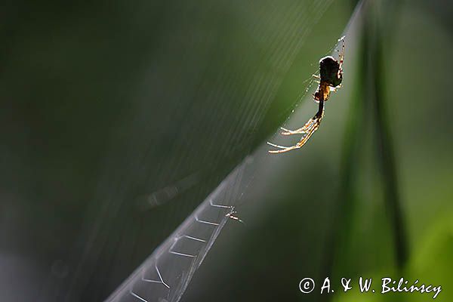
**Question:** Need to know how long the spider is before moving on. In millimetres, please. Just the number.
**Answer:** 19

